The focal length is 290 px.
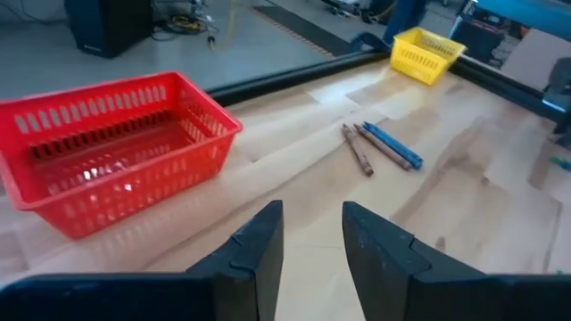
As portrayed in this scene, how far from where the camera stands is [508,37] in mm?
3000

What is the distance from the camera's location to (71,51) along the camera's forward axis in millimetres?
1937

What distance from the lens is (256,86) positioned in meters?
0.382

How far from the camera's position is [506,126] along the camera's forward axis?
485 mm

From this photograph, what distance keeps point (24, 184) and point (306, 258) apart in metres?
0.206

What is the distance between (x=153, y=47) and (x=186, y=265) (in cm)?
242.7

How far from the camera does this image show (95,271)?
0.637 feet

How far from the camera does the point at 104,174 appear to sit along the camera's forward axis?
251mm

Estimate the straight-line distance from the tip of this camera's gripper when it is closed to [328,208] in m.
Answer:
0.170

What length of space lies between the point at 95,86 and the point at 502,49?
3887 millimetres

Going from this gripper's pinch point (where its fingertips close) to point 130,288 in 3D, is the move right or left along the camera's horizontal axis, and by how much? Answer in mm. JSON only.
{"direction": "left", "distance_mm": 29}

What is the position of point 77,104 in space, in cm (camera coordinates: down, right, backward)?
(-4.9, -17.7, -24.0)

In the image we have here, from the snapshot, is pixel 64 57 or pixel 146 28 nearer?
pixel 64 57

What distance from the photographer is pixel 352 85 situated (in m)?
0.483

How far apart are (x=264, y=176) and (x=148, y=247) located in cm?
12.1

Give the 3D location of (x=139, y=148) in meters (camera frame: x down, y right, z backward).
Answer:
(-0.014, -0.144, -0.280)

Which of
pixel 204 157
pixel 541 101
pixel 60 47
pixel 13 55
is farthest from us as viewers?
pixel 60 47

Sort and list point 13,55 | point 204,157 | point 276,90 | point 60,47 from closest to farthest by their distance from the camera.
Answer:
point 204,157
point 276,90
point 13,55
point 60,47

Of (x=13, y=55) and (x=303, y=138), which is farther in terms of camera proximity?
(x=13, y=55)

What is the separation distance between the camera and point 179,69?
2.064 metres

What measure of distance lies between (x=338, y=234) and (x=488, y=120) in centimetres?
40.0

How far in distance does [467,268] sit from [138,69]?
89.00 inches

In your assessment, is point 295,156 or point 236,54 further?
point 236,54

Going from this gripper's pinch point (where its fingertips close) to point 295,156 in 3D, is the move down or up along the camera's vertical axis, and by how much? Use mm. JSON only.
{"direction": "up", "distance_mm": 26}

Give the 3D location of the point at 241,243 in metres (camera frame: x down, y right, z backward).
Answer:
(0.020, -0.011, -0.071)

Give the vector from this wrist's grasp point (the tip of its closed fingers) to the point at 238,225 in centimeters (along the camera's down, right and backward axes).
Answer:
(3.3, -5.2, -13.3)

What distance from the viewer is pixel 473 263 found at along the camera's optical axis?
260 mm
